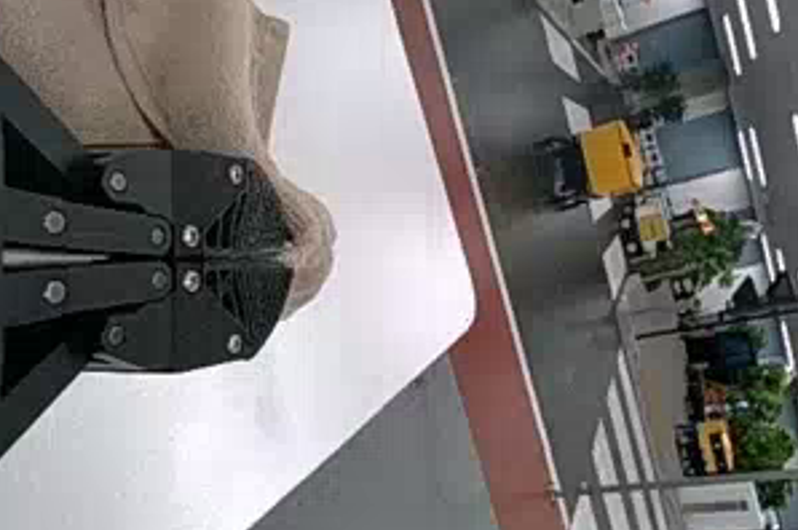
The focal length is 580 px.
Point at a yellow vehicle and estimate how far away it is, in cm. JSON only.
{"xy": [595, 156], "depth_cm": 465.5}
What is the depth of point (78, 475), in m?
0.225
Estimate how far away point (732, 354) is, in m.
12.154
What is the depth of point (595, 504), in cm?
388.8
